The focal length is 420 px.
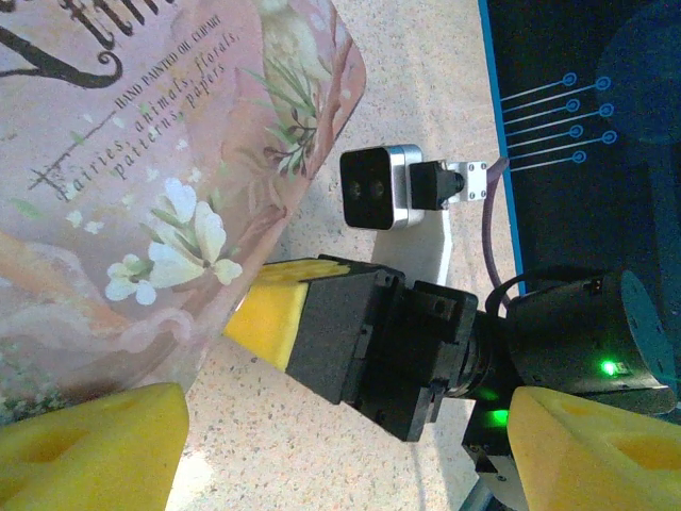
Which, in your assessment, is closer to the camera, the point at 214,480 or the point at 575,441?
the point at 575,441

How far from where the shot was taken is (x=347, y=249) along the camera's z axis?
11.87 inches

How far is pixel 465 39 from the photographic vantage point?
1.716ft

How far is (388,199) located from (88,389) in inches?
5.66

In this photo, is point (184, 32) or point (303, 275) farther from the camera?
point (303, 275)

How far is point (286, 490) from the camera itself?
240 mm

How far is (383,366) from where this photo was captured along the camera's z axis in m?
0.182

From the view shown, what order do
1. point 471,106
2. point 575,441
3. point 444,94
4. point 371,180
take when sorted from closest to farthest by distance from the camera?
point 575,441 → point 371,180 → point 444,94 → point 471,106

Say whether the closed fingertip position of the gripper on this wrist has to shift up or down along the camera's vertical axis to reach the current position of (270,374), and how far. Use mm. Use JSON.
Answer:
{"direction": "down", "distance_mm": 34}

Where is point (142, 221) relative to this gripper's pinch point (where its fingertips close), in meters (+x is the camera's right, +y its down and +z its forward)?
(-0.050, -0.042, 0.009)

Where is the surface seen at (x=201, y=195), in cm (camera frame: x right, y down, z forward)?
(-3.9, -1.7, 11.6)

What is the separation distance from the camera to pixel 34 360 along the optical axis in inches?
3.26

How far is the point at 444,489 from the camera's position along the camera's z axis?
15.15 inches

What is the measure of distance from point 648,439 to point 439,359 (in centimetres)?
10.1

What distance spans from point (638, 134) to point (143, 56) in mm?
638

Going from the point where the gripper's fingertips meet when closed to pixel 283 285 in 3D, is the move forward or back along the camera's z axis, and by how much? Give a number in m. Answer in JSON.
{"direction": "forward", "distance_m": 0.063}

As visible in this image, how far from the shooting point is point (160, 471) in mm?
83

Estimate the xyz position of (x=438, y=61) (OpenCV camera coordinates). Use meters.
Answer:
(0.109, -0.213, 0.454)

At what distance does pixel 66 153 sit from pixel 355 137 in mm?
252

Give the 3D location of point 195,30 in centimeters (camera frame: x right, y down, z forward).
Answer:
(-4.1, -6.4, 11.7)

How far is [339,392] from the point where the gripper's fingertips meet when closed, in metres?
0.082

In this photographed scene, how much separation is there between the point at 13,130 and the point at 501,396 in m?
0.241

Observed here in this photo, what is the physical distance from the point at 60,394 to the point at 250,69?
10.5cm

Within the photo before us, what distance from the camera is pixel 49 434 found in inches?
2.78

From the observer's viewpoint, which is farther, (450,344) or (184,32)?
(450,344)

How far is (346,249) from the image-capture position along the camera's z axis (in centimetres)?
30.0

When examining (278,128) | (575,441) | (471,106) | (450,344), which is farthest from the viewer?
(471,106)
